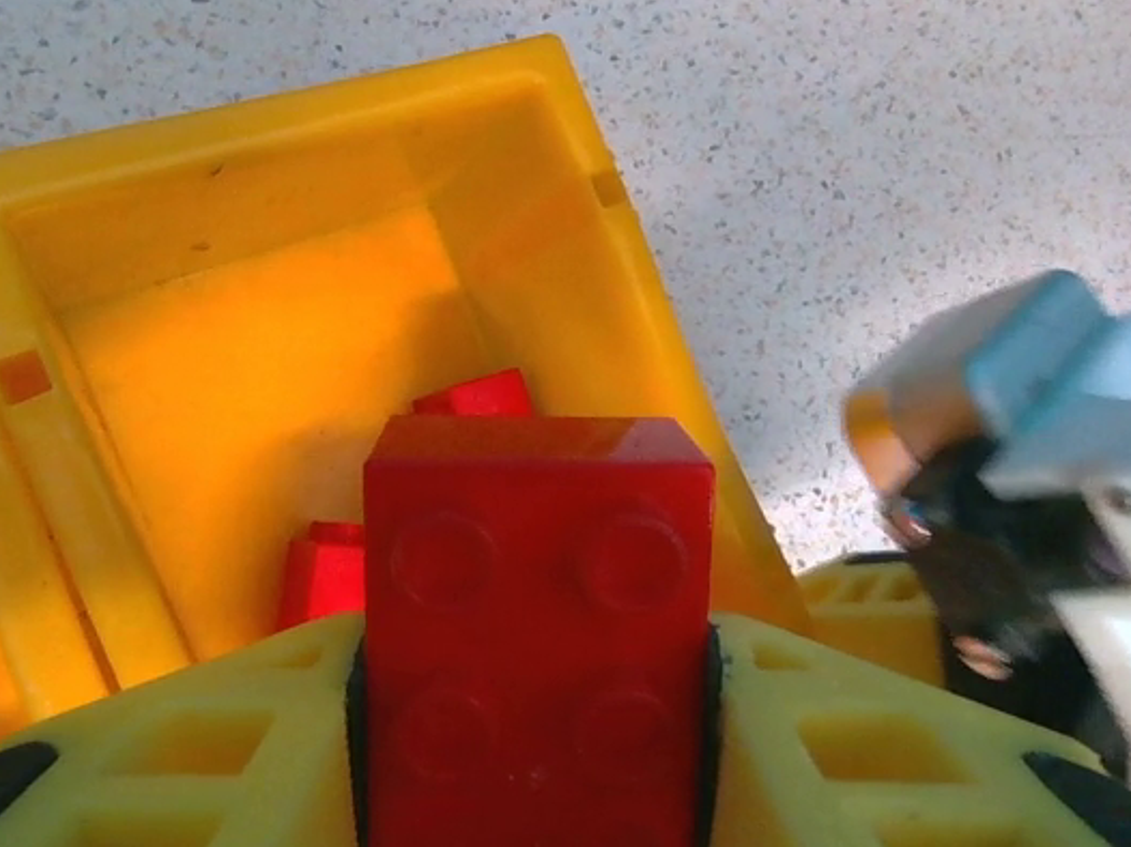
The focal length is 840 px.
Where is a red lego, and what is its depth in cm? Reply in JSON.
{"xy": [538, 551], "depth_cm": 7.4}
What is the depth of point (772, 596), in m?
0.173
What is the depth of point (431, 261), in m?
0.234
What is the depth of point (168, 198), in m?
0.149
